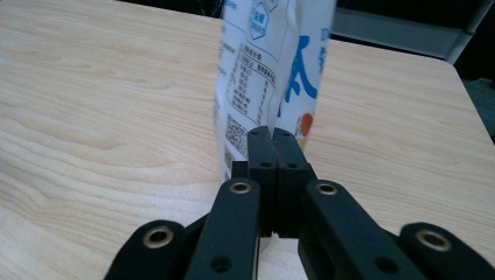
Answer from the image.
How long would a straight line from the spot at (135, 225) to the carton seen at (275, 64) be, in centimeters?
14.1 cm
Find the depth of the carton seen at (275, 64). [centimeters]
10.2 cm
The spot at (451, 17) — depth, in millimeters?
1196 mm
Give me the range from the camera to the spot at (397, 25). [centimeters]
129.5 cm
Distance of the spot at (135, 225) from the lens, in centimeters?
16.9 cm
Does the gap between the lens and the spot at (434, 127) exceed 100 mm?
yes
